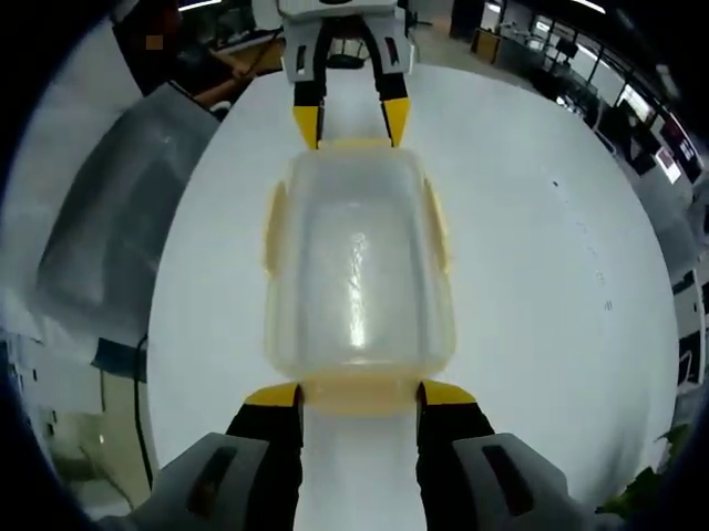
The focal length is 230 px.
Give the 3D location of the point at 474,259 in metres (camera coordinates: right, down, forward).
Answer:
(0.119, -0.011, 0.217)

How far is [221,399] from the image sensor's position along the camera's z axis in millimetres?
169

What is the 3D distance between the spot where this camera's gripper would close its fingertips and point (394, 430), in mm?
87

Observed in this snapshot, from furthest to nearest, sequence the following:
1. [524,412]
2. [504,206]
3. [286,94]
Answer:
[286,94], [504,206], [524,412]

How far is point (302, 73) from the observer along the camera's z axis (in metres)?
0.135

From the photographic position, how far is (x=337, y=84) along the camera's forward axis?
38.1 centimetres

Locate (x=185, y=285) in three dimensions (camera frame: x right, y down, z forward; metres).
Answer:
(-0.193, 0.017, 0.214)

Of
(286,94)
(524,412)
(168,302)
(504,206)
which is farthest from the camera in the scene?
(286,94)

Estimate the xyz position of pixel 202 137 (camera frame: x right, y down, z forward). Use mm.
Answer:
(-321, -277, 350)

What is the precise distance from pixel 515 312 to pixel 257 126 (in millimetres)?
460

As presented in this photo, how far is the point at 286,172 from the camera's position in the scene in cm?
26.9

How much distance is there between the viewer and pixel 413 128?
302 mm

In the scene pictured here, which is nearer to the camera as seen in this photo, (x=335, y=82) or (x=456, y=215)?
(x=456, y=215)

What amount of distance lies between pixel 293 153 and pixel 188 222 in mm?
171

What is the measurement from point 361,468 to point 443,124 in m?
0.462

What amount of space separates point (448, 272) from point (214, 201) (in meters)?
0.293

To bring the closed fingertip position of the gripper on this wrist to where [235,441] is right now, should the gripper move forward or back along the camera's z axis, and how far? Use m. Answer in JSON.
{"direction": "back", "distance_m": 0.077}

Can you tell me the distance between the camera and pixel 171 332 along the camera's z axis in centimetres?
19.2

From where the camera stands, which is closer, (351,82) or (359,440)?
(359,440)

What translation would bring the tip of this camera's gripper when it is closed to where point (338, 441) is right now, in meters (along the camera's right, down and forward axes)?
(-0.027, 0.088, 0.030)

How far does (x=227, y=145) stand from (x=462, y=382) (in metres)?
0.457

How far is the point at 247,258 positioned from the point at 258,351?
0.313 ft

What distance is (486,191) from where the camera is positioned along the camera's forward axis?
0.826ft

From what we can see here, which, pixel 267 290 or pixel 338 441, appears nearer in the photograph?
pixel 338 441

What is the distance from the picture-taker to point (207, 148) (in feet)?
1.025

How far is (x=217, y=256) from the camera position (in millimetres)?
226

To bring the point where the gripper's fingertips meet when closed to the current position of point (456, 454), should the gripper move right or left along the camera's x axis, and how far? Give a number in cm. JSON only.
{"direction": "right", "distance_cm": 1.8}
